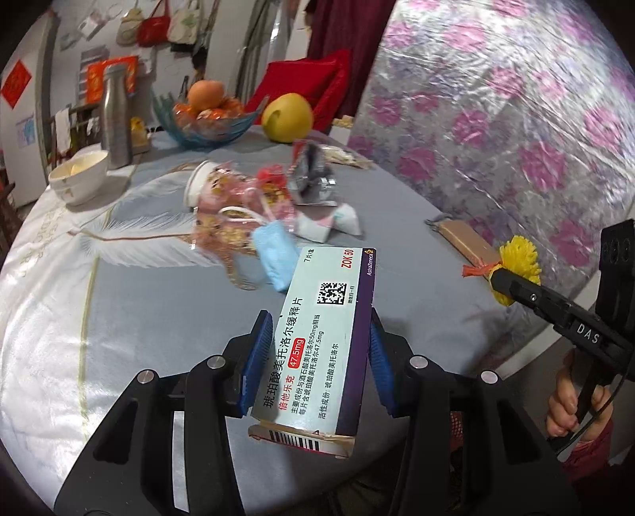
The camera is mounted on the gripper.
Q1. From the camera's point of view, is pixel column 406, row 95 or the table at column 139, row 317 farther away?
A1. pixel column 406, row 95

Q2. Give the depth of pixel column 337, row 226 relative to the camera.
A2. 306 millimetres

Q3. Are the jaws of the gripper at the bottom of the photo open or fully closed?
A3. They are partly open, with a box between them.

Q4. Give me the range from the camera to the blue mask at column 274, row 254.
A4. 220 millimetres

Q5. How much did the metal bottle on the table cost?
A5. The photo can't show what the bottle cost, so I can't tell.

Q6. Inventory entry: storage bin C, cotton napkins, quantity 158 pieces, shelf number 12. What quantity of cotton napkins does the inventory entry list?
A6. The entry lists 158 pieces.

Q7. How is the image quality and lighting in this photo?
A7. Fairly clear and well lit, with wide-angle distortion.

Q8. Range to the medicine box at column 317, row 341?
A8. 102 millimetres

